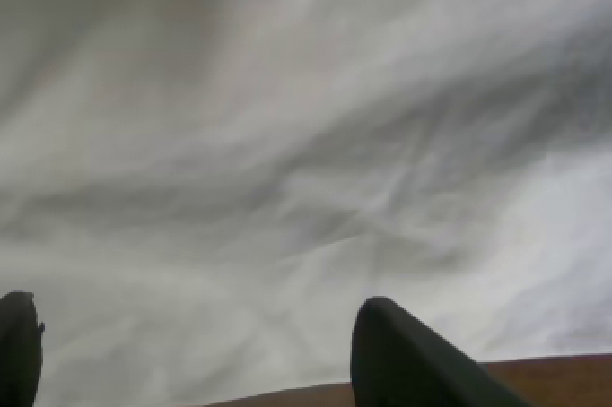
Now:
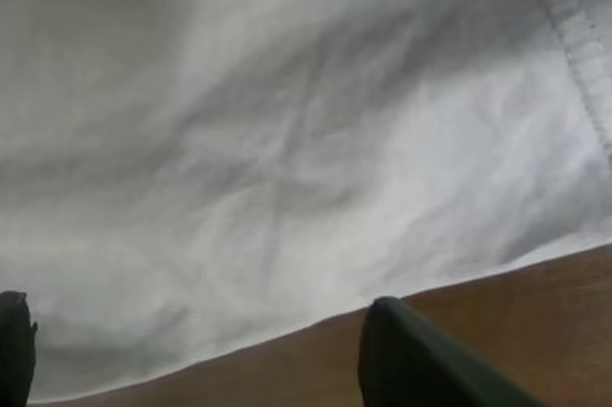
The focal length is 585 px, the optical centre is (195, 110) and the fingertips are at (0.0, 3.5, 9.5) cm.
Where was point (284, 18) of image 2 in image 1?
[402, 72]
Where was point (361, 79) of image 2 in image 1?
[481, 141]
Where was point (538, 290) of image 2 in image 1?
out of view
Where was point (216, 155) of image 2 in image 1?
[316, 201]
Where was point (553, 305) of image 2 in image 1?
out of view
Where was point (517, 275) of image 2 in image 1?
out of view
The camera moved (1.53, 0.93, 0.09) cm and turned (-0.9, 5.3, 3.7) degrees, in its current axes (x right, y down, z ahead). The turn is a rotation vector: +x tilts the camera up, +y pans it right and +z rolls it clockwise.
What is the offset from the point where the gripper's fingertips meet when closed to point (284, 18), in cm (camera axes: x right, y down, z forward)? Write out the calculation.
Match in image 1: (402, 72)
Lens distortion: small
Corrected for the turn = (402, 72) rotated by (0.9, -5.3, -3.7) degrees = (340, 53)
Shift in x = 340 - 284 = 56 px
Pixels from centre = 340 - 195 = 145 px
Depth = (focal length * move right - pixels from centre * move ahead) / shift = (585 * 1.53 - 145 * 0.09) / 56 = (895.05 - 13.05) / 56 = 882 / 56 = 15.8 cm
Right of the camera = (x - centre x) * depth / focal length = (284 - 195) * 15.8 / 585 = 2.4 cm
Down from the camera = (y - centre y) * depth / focal length = (18 - 110) * 15.8 / 585 = -2.5 cm
Offset = (right, down, depth) - fingertips = (2.4, -2.5, 15.8) - (0.0, 3.5, 9.5) = (2.4, -6.0, 6.3) cm
Between the fingers? no
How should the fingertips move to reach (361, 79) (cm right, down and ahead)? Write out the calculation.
Match in image 1: (481, 141)
Lens distortion: small
Corrected for the turn = (481, 141) rotated by (0.9, -5.3, -3.7) degrees = (418, 115)
Shift in x = 418 - 361 = 57 px
Pixels from centre = 418 - 195 = 223 px
Depth = (focal length * move right - pixels from centre * move ahead) / shift = (585 * 1.53 - 223 * 0.09) / 57 = (895.05 - 20.07) / 57 = 874.98 / 57 = 15.4 cm
Right of the camera = (x - centre x) * depth / focal length = (361 - 195) * 15.4 / 585 = 4.4 cm
Down from the camera = (y - centre y) * depth / focal length = (79 - 110) * 15.4 / 585 = -0.8 cm
Offset = (right, down, depth) - fingertips = (4.4, -0.8, 15.4) - (0.0, 3.5, 9.5) = (4.4, -4.3, 5.9) cm
Between the fingers? no
